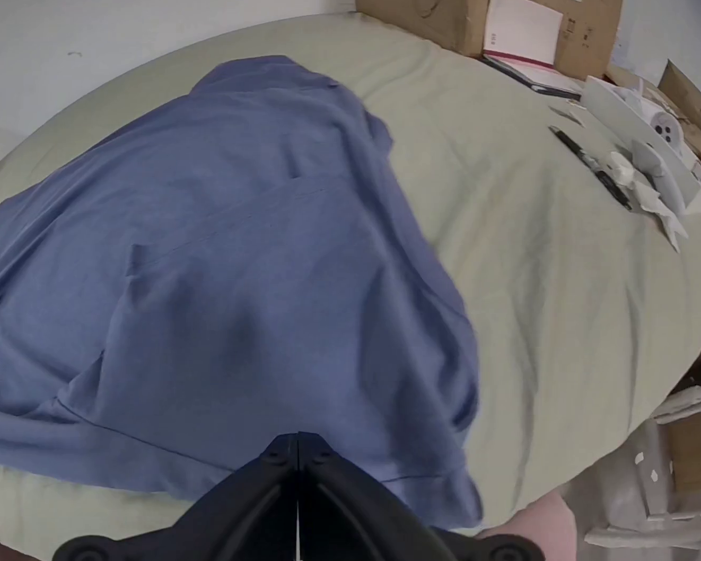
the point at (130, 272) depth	0.18 metres
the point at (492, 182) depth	0.24 metres
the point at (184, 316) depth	0.17 metres
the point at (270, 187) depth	0.23 metres
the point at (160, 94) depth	0.41 metres
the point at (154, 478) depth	0.12 metres
